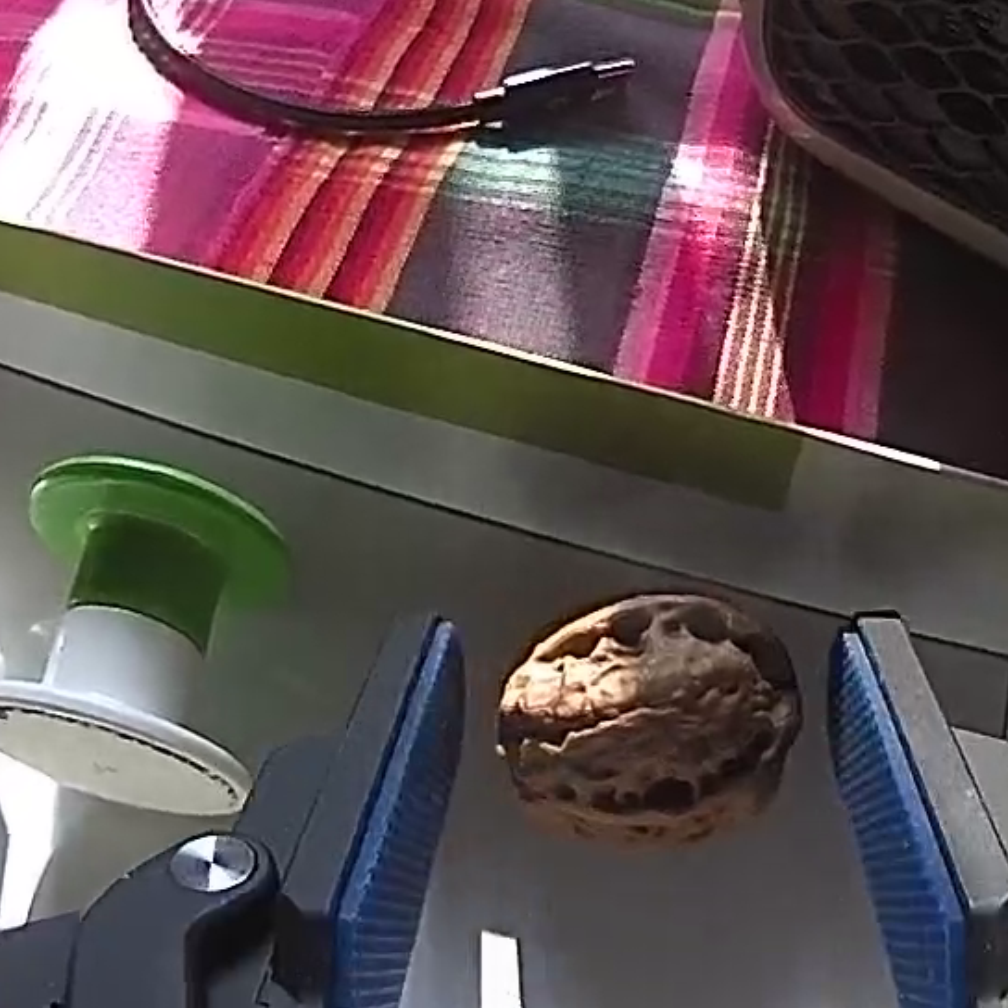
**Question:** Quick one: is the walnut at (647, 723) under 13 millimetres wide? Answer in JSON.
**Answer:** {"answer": false}

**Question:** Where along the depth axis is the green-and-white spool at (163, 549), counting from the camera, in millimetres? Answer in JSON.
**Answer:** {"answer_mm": 115}

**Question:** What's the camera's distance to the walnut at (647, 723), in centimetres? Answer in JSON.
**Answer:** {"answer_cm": 11}

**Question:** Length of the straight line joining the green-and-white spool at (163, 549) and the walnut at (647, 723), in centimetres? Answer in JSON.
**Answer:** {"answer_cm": 5}

